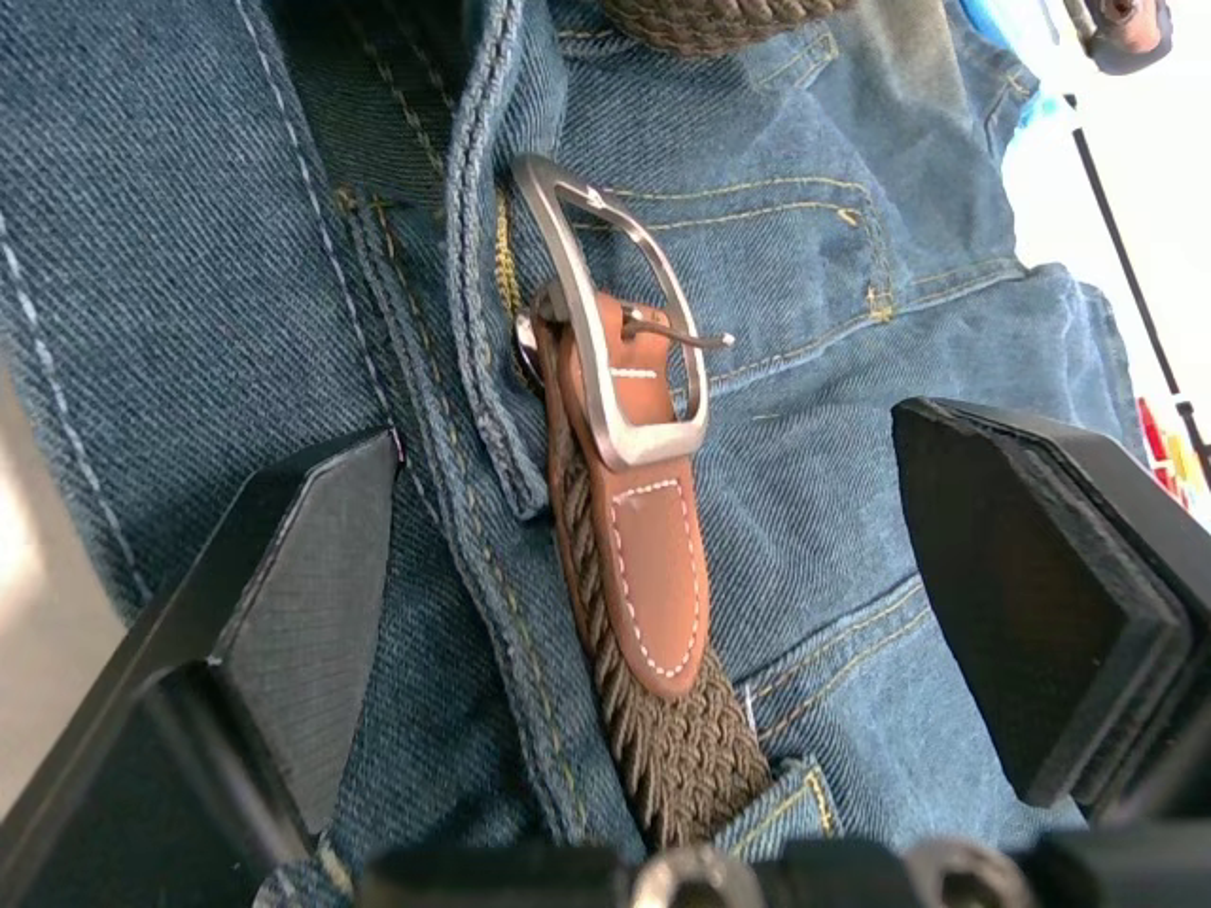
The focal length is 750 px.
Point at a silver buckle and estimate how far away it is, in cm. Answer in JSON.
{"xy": [625, 443], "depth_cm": 9.9}
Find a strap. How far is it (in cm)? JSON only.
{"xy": [684, 742], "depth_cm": 10.1}
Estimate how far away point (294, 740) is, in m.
0.066
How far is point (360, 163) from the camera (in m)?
0.108
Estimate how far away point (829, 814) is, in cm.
12.7
